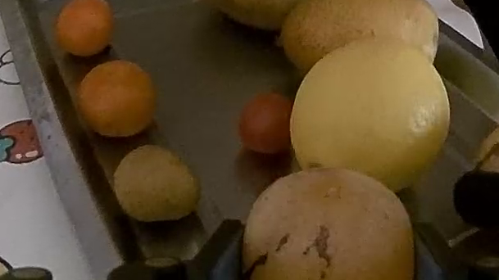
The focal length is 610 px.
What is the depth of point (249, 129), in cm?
23.2
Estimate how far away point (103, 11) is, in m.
0.268
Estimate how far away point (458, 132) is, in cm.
26.2
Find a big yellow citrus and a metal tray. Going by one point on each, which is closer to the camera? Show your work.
Big yellow citrus: pixel (369, 114), depth ≈ 20.1 cm
Metal tray: pixel (26, 47), depth ≈ 25.0 cm
Comparison: 20.1 < 25.0
Closer to the camera: big yellow citrus
